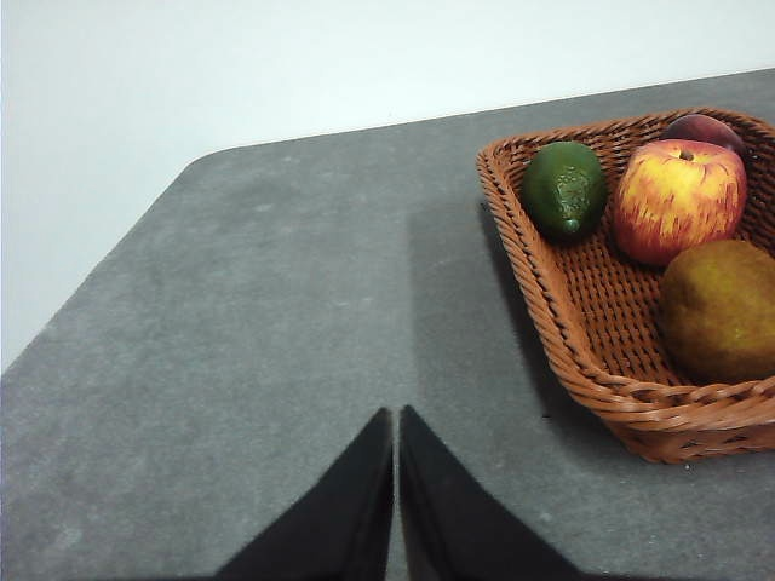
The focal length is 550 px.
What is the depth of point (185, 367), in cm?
34.1
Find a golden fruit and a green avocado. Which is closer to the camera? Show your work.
Golden fruit: pixel (721, 309), depth ≈ 23.8 cm
Green avocado: pixel (566, 187), depth ≈ 35.1 cm
Compare the depths: 23.8 < 35.1
Answer: golden fruit
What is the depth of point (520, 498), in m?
0.233
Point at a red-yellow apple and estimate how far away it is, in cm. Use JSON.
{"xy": [678, 200], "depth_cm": 29.9}
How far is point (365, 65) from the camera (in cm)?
66.0
